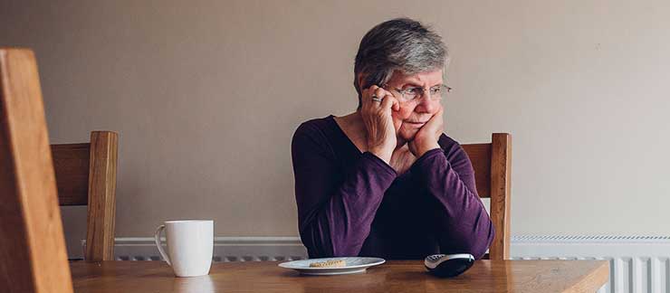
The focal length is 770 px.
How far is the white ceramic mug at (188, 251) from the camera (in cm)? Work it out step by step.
Endpoints: (155, 244), (213, 244)
Actual size ≈ 8.3 cm
Apparent size = 213 - 155 = 58 px
Depth = focal length · actual size / apparent size = 770 · 8.3 / 58 = 110.2 cm
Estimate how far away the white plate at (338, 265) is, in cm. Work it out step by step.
Endpoints: (278, 266), (386, 260)
Actual size ≈ 15.1 cm
Apparent size = √((386 - 278)² + (266 - 260)²) = 108 px
Depth = focal length · actual size / apparent size = 770 · 15.1 / 108 = 107.7 cm
